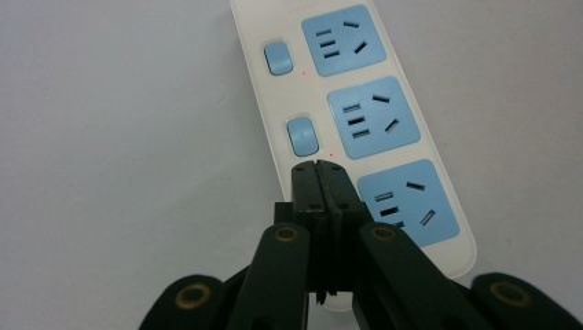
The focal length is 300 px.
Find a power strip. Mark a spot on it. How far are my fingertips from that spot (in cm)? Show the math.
Where the fingertips would meet: pixel (317, 185), depth: about 11.4 cm
Power strip: pixel (343, 117), depth: about 13.7 cm
Ahead = object depth - fingertip depth = 13.7 - 11.4 = 2.3 cm
Right of the fingertips: about 1.4 cm
Down from the fingertips: about -2.9 cm
Total distance = sqrt(ahead^2 + right^2 + down^2) = sqrt(2.3^2 + 1.4^2 + (-2.9)^2) = 4.0 cm
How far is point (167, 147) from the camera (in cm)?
16.7
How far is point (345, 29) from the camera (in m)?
0.148
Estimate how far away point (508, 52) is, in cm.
17.5
